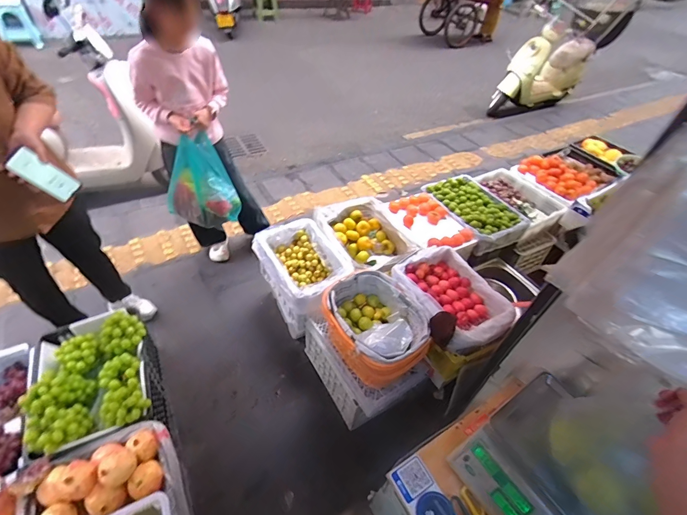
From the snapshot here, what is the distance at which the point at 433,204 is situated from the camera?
1.815 m

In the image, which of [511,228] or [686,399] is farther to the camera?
[511,228]

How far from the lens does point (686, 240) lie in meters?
0.468

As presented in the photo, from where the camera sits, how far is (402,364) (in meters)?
1.134

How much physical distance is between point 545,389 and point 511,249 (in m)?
1.249

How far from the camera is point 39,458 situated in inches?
42.22

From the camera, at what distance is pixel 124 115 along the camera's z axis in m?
2.294

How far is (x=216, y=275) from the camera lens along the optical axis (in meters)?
1.944

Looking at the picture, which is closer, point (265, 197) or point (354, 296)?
point (354, 296)

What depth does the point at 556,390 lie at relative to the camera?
826 mm

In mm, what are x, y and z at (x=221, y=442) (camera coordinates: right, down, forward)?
(-486, 739, 1404)

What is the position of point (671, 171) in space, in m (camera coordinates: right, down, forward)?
(0.484, -0.127, 0.518)

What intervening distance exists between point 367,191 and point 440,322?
1610 millimetres

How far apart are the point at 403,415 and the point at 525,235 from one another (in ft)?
3.902

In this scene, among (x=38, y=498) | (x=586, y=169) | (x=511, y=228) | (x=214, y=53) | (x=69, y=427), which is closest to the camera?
(x=38, y=498)

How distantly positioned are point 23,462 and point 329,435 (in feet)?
3.289

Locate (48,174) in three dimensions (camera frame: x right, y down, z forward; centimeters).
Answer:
(-83.6, -23.5, 99.6)

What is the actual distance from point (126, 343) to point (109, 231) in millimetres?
1220

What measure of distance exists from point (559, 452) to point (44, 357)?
5.421ft

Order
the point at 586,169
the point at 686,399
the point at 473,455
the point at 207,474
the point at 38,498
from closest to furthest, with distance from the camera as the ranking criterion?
the point at 686,399
the point at 473,455
the point at 38,498
the point at 207,474
the point at 586,169

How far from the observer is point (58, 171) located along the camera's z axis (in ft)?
3.284

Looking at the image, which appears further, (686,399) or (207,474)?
(207,474)

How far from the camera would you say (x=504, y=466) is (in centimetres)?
77.4
